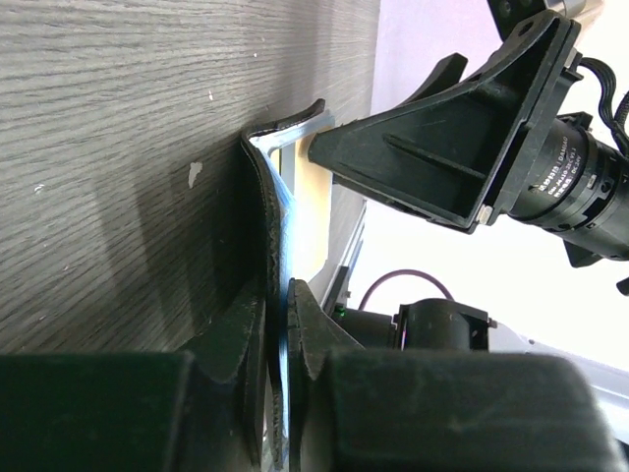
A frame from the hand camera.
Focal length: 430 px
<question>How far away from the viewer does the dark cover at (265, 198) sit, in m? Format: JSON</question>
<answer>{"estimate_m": 0.135}</answer>
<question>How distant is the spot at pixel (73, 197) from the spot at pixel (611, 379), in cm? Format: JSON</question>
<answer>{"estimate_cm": 46.3}</answer>
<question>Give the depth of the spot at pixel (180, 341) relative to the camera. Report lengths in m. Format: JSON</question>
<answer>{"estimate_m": 0.145}</answer>
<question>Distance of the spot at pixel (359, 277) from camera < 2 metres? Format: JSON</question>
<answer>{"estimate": true}</answer>
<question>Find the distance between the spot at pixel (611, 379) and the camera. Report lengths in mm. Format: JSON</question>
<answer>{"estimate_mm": 397}</answer>
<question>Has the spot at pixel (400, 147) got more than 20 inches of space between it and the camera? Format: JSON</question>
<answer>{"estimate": false}</answer>
